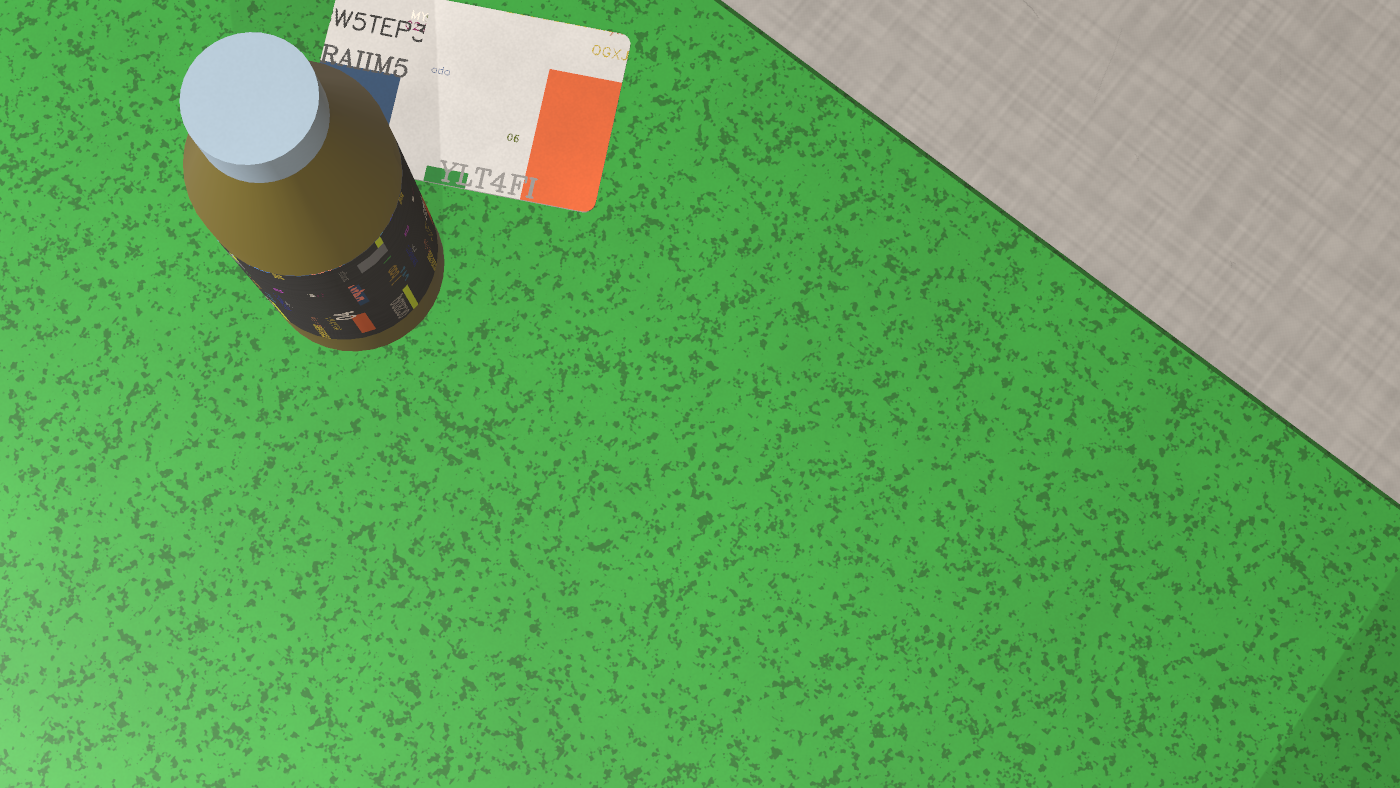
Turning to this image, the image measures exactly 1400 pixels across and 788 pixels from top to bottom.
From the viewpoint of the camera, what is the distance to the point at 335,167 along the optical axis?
46.7 cm

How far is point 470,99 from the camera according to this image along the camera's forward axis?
590mm

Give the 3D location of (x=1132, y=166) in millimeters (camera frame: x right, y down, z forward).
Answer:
(267, -140, 1279)

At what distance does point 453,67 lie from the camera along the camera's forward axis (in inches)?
23.32

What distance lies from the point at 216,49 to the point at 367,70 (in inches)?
5.74

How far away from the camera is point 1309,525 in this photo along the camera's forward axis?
1.858 ft

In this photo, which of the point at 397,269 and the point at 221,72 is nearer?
the point at 221,72

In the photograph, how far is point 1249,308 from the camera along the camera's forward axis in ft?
4.14

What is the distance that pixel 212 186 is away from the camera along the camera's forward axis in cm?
46.9

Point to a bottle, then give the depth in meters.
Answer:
(308,192), 0.466 meters

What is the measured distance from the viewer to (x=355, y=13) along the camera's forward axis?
0.60 metres

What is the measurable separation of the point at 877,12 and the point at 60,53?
2.548 feet

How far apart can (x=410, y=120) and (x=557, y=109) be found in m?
0.04

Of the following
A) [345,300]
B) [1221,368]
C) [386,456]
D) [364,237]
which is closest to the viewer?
[364,237]

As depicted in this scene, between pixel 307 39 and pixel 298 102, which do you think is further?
pixel 307 39

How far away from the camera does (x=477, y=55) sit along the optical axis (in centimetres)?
59.3

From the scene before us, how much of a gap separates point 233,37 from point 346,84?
0.04 m

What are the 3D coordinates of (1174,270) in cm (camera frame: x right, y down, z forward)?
(29.0, -7.5, 126.5)
